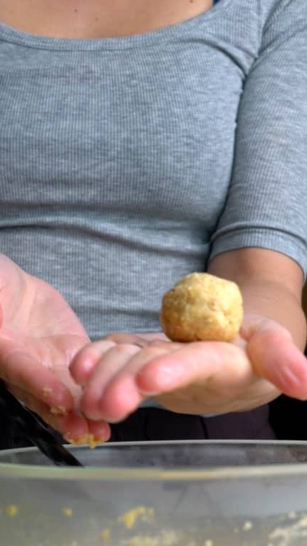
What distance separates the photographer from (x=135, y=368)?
0.64 m

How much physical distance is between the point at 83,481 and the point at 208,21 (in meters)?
0.75

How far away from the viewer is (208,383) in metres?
0.71

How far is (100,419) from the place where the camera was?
2.20ft

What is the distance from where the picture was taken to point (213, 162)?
1.18 meters

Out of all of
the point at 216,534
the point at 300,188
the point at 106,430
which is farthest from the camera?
the point at 300,188

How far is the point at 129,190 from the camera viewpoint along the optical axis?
1173 mm

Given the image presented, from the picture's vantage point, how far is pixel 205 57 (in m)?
1.21

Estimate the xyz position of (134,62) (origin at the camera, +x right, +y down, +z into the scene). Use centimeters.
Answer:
(-2, -24, 120)

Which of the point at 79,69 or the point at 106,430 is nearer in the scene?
the point at 106,430

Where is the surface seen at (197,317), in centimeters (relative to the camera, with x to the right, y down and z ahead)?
(3, 3, 80)

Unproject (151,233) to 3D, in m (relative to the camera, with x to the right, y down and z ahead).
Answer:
(0.00, -0.04, 1.19)

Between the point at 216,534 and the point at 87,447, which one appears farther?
the point at 87,447

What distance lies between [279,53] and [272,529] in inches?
28.6

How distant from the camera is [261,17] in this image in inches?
48.9

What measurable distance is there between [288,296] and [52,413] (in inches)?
15.7

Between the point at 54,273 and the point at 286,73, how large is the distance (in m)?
0.34

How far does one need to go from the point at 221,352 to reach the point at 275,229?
0.45m

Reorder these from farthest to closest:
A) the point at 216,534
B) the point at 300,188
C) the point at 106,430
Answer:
the point at 300,188, the point at 106,430, the point at 216,534

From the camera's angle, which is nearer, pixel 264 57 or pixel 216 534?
pixel 216 534

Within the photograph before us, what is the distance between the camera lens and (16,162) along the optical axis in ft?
3.85

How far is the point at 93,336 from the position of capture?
1.17 m

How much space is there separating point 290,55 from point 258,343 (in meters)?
0.58
